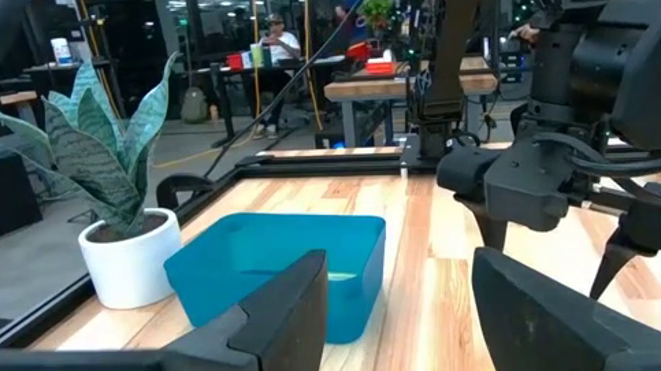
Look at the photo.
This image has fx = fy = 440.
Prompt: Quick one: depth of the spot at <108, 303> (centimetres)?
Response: 47 centimetres.

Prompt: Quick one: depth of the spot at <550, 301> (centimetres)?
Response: 7 centimetres.

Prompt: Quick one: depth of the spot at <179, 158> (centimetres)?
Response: 358 centimetres.

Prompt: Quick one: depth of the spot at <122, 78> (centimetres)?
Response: 467 centimetres.

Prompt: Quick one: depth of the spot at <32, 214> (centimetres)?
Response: 347 centimetres.

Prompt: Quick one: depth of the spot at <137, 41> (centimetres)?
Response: 457 centimetres.

